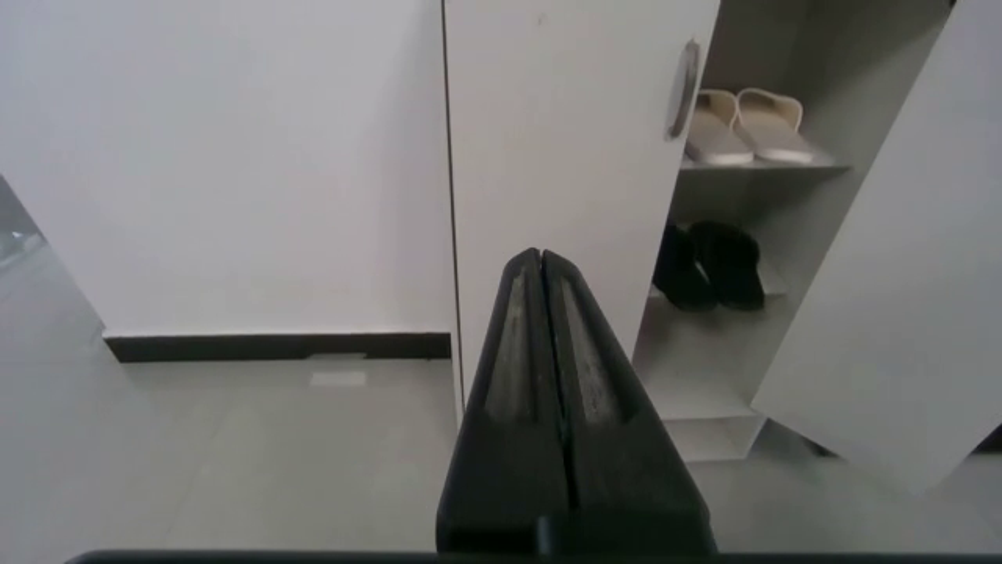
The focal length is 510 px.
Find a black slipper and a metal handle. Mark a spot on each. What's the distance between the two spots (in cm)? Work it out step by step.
Black slipper: at (725, 245), depth ~ 77.6 cm
Metal handle: at (691, 54), depth ~ 44.3 cm
Difference across the image ~ 22.7 cm
Depth difference = 77.6 - 44.3 = 33.3 cm
Distance = sqrt(difference across the image**2 + depth difference**2) = sqrt(22.7**2 + 33.3**2) = 40.3 cm
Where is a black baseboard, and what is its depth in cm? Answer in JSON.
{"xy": [381, 345], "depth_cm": 102.8}
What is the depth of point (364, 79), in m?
0.718
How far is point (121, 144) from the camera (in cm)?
75.7
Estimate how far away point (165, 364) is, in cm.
102.2
